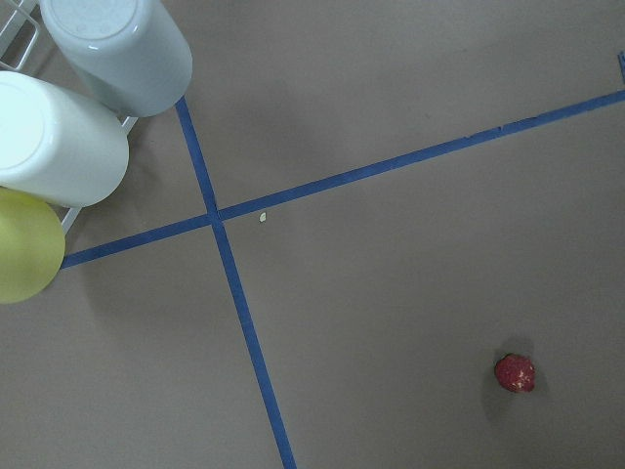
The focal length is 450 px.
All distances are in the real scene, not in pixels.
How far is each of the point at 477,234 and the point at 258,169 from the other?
201mm

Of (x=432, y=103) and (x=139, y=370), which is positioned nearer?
(x=139, y=370)

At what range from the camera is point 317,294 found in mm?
392

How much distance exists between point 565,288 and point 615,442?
0.142m

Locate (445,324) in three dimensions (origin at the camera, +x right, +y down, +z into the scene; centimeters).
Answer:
(11.6, 7.7, 39.6)

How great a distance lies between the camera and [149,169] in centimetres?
39.0

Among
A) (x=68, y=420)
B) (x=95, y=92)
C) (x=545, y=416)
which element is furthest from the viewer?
(x=545, y=416)

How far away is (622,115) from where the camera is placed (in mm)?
418

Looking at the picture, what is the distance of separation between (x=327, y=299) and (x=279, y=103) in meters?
0.177

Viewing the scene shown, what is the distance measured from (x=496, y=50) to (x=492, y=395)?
0.310m

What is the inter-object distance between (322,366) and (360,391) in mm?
39

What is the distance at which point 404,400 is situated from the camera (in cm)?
39.0

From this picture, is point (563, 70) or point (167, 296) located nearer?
point (167, 296)

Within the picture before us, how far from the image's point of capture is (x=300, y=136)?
40.0cm

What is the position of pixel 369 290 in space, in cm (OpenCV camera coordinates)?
(4.9, 4.7, 39.4)

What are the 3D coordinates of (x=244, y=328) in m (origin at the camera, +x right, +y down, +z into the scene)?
(-0.058, 0.078, 0.386)

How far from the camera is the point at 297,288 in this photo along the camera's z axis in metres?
0.391

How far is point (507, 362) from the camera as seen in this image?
1.257ft

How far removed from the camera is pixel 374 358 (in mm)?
391

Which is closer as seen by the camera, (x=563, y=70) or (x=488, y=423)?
(x=488, y=423)

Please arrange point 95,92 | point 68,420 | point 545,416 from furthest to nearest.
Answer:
point 545,416 > point 68,420 > point 95,92

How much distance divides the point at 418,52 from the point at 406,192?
129 mm

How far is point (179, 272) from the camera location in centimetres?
38.6
